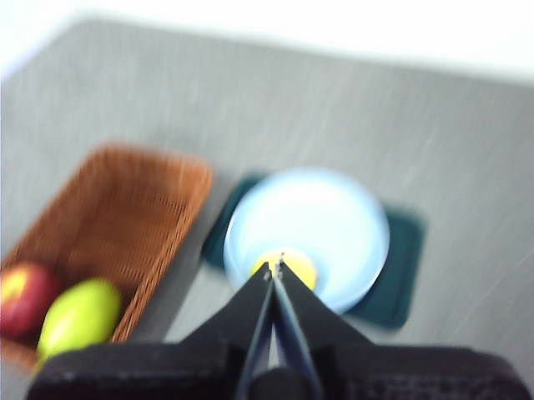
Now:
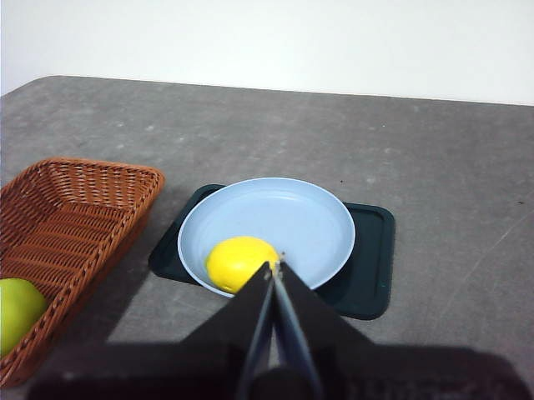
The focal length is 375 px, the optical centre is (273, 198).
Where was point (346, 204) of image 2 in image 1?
[383, 205]
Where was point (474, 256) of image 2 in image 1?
[501, 270]
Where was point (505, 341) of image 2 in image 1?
[514, 359]
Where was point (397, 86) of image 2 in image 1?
[452, 54]
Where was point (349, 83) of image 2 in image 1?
[399, 48]
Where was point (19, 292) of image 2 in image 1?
[102, 298]
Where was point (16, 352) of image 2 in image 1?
hidden
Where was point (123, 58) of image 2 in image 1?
[162, 8]
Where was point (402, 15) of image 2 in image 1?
out of view
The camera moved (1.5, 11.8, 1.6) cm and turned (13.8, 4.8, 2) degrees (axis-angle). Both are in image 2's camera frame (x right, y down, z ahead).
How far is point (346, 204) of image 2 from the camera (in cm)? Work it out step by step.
In image 1: (383, 205)
Lens distortion: small
Corrected for the turn = (383, 205) rotated by (-13.8, -4.8, -2) degrees = (354, 293)
Disparity in y = 293 − 204 = 89 px
Pixels from centre = 293 − 198 = 95 px
Depth = (focal length × move down − pixels from centre × move ahead) ÷ disparity = (375 × 11.8 − 95 × 1.6) ÷ 89 = (4425 − 152) ÷ 89 = 4273 ÷ 89 = 48.0 cm
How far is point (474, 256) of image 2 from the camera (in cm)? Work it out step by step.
In image 1: (501, 270)
Lens distortion: small
Corrected for the turn = (501, 270) rotated by (-13.8, -4.8, -2) degrees = (479, 356)
Disparity in y = 356 − 256 = 100 px
Pixels from centre = 356 − 198 = 158 px
Depth = (focal length × move down − pixels from centre × move ahead) ÷ disparity = (375 × 11.8 − 158 × 1.6) ÷ 100 = (4425 − 252.8) ÷ 100 = 4172.2 ÷ 100 = 41.7 cm
